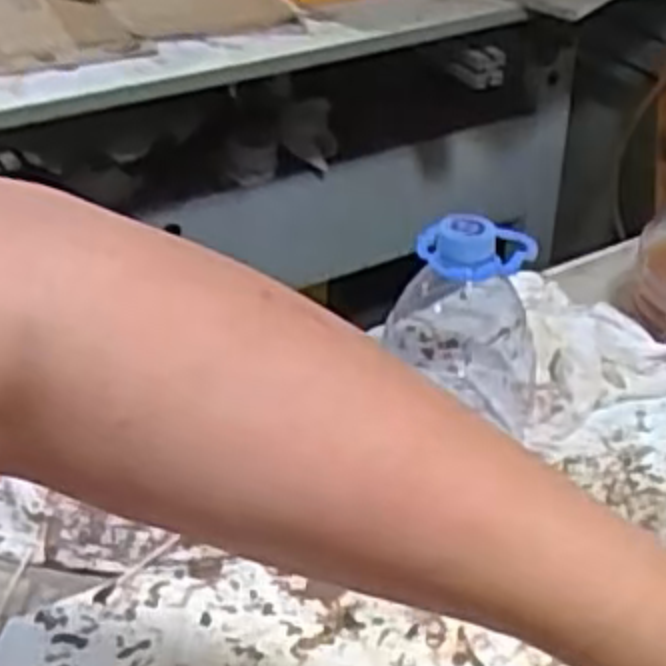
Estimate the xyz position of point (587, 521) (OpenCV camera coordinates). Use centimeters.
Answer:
(7.0, 5.2, 30.9)

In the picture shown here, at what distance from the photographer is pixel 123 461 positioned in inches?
11.22

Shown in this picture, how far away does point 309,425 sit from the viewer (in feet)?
0.94

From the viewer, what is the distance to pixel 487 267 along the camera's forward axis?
617mm

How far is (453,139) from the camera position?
180.9cm

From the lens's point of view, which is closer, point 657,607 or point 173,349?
point 173,349

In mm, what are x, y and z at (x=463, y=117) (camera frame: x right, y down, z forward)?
(221, -367, 1927)

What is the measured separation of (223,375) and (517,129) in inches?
62.33

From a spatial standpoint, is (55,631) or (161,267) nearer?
(161,267)

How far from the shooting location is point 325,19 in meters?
1.35

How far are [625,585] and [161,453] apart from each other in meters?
0.13

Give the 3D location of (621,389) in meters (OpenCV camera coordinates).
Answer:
(0.177, 0.034, 0.692)

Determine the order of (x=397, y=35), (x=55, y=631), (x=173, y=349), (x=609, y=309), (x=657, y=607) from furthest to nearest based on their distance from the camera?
(x=397, y=35)
(x=609, y=309)
(x=55, y=631)
(x=657, y=607)
(x=173, y=349)

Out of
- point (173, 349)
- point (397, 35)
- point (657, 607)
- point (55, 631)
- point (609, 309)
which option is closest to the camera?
point (173, 349)

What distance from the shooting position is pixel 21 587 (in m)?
0.59

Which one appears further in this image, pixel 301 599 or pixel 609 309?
pixel 609 309

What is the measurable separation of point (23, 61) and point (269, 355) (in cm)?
104.8

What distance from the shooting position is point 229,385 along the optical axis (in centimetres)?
27.9

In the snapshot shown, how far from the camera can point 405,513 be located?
0.29 metres

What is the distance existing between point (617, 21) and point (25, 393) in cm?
154.0

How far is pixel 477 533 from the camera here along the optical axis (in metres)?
0.30

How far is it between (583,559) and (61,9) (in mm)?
1248

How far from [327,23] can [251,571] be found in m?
0.90
